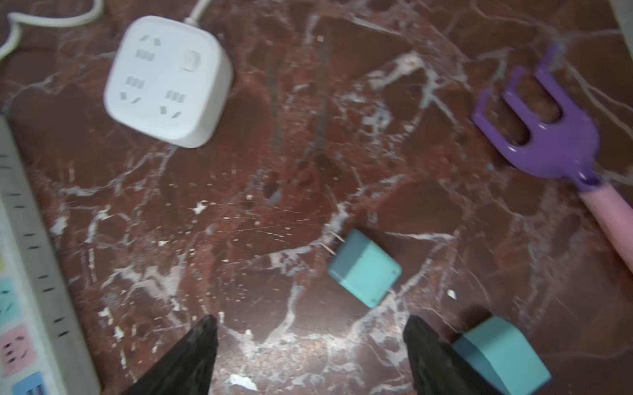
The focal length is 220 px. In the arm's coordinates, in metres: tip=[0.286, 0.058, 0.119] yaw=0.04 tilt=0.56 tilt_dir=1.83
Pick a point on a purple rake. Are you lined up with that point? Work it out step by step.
Purple rake: pixel (548, 137)
Where the gripper would land: (322, 267)
Error right in the picture ≈ 0.188 m
Error up in the picture ≈ 0.104 m
Picture right, in the arm's axes = (cos(yaw), sin(yaw)) = (cos(0.04), sin(0.04)) = (0.999, 0.040)
Picture up, in the arm's axes = (-sin(yaw), cos(yaw)) = (-0.040, 0.999)
Move = error right · picture right + error up · picture up = 0.188 · (0.999, 0.040) + 0.104 · (-0.040, 0.999) = (0.184, 0.111) m
Target = tip + move = (0.286, 0.058) + (0.184, 0.111) = (0.470, 0.169) m
Distance to move = √(0.184² + 0.111²) = 0.215 m
Lined up (within 0.02 m)? 0.215 ≥ 0.02, so no
